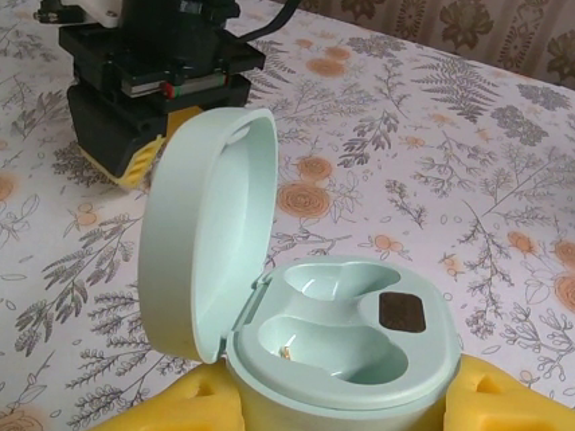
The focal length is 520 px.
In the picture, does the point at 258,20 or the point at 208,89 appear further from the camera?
the point at 258,20

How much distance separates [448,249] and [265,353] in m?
0.30

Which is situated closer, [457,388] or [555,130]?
[457,388]

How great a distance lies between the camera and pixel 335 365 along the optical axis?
0.09 metres

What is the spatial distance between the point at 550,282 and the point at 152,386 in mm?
260

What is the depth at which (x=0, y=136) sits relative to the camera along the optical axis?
1.276 ft

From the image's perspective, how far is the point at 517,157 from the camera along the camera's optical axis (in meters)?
0.46

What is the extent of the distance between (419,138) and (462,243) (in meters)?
0.13

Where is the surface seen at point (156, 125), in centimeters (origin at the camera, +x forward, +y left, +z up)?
(29.6, 7.2, 5.0)

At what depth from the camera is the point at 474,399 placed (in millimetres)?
72

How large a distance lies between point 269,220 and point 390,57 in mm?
506

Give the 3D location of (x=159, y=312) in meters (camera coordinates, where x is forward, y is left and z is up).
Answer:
(0.073, 0.017, -0.013)

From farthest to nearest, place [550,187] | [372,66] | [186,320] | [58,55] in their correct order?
1. [372,66]
2. [58,55]
3. [550,187]
4. [186,320]

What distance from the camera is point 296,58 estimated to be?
21.41 inches

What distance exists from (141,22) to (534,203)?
319mm

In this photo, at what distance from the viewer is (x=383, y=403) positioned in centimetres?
7.2

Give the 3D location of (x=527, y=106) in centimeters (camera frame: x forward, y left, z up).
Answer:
(53.5, -25.6, 11.6)

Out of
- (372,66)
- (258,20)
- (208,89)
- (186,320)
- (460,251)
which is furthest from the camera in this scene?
(258,20)

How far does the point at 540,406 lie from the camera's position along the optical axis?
0.231 feet

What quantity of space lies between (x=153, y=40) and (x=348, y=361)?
0.24 meters

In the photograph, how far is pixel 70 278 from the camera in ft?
0.99

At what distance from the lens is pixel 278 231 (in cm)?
34.9

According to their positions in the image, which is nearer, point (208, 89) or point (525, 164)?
point (208, 89)
